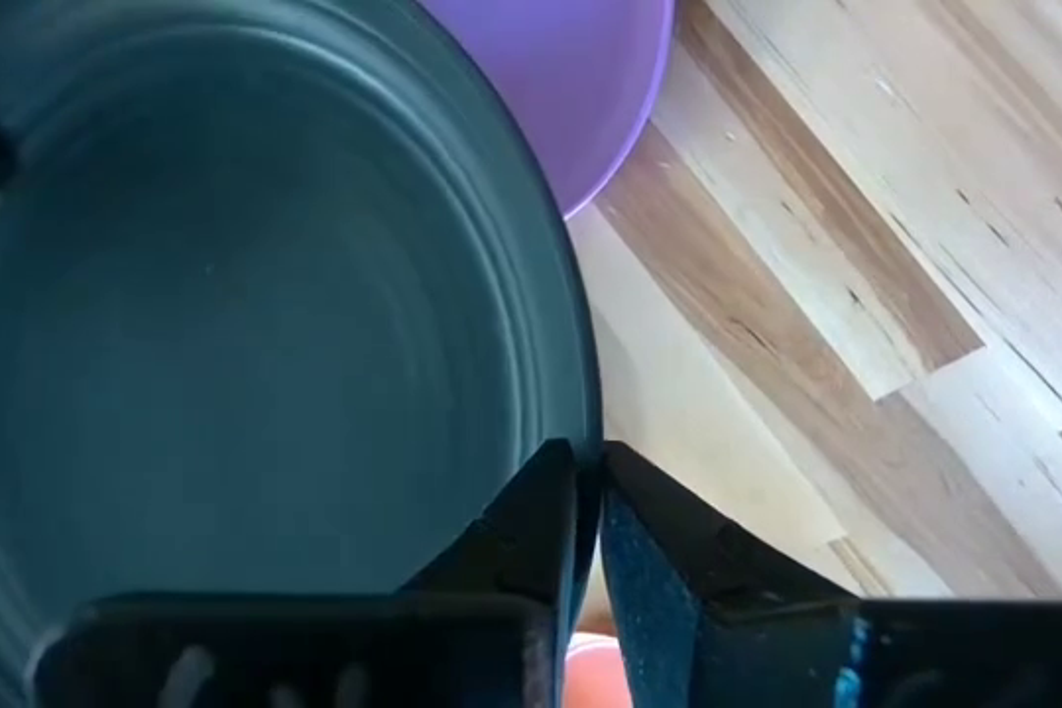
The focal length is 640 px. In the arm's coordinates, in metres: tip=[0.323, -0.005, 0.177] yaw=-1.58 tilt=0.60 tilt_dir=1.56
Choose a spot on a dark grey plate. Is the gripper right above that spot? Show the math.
Dark grey plate: pixel (246, 351)
Spot straight below the gripper: (822, 275)
Error right in the picture ≈ -0.091 m
Error up in the picture ≈ 0.006 m (as if seen from straight overhead; perspective puts the point's pixel below the landing spot)
Picture right, in the arm's axes = (cos(yaw), sin(yaw)) = (cos(-1.58), sin(-1.58)) = (-0.009, -1.000)
Picture up, in the arm's axes = (-sin(yaw), cos(yaw)) = (1.000, -0.009)
Move = error right * picture right + error up * picture up = -0.091 * (-0.009, -1.000) + 0.006 * (1.000, -0.009) = (0.007, 0.091) m
Goal = tip + move = (0.323, -0.005) + (0.007, 0.091) = (0.330, 0.086) m
Distance to move = sqrt(0.007^2 + 0.091^2) = 0.091 m
Lined up (within 0.02 m)? 0.091 >= 0.02, so no
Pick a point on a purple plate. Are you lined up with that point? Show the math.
Purple plate: pixel (571, 56)
Spot straight below the gripper: (822, 275)
Error right in the picture ≈ -0.113 m
Error up in the picture ≈ 0.086 m
Picture right, in the arm's axes = (cos(yaw), sin(yaw)) = (cos(-1.58), sin(-1.58)) = (-0.009, -1.000)
Picture up, in the arm's axes = (-sin(yaw), cos(yaw)) = (1.000, -0.009)
Move = error right * picture right + error up * picture up = -0.113 * (-0.009, -1.000) + 0.086 * (1.000, -0.009) = (0.087, 0.112) m
Goal = tip + move = (0.323, -0.005) + (0.087, 0.112) = (0.410, 0.107) m
Distance to move = sqrt(0.087^2 + 0.112^2) = 0.142 m
Lined up (within 0.02 m)? 0.142 >= 0.02, so no
